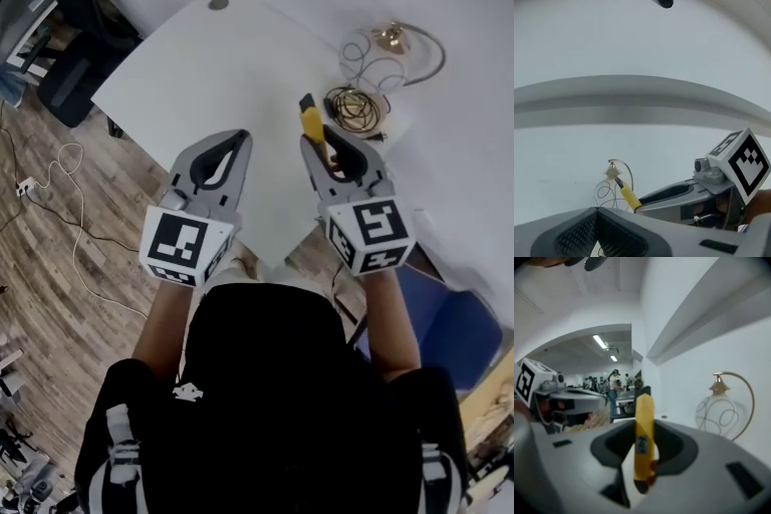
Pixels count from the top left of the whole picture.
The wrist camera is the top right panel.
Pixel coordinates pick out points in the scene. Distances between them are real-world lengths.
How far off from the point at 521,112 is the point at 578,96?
1.179ft

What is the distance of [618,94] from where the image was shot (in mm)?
598

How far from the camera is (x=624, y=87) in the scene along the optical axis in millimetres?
537

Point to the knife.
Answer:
(629, 196)

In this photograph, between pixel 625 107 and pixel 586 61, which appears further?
pixel 625 107

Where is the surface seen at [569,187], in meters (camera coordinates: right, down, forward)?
(-0.332, 0.280, 0.422)

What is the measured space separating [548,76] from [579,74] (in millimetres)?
138

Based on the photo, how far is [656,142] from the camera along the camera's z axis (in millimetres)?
605

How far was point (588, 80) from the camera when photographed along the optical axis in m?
0.43

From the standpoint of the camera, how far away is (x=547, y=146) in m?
0.43

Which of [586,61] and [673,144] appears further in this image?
[673,144]

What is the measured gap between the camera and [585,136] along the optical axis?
50.5cm

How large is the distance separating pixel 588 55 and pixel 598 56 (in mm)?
43

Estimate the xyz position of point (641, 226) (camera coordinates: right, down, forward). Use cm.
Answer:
(0.4, 6.6, 6.5)

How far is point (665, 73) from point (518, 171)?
0.88 m

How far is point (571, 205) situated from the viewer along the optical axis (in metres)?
0.40

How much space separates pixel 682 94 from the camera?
2.160 feet

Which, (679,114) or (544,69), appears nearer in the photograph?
(544,69)
